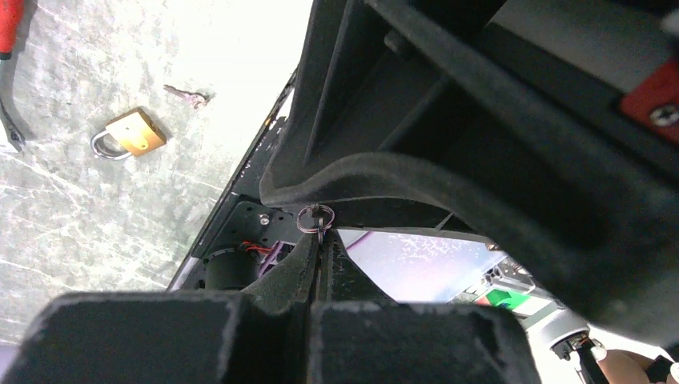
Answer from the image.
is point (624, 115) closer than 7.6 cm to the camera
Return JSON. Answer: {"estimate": true}
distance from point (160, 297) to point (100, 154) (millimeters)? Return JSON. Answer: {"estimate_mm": 333}
